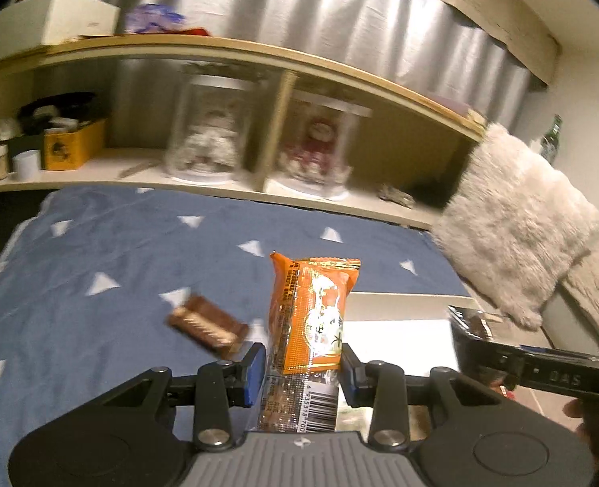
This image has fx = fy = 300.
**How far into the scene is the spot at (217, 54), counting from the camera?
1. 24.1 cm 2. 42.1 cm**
2

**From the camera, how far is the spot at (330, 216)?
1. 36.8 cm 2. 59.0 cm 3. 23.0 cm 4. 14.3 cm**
2

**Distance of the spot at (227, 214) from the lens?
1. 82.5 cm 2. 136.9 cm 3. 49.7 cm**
3

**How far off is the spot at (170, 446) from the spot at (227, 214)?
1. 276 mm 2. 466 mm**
2

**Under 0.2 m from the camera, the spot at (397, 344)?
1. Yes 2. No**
2

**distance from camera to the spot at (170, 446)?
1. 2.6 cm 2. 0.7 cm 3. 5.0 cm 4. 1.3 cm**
3

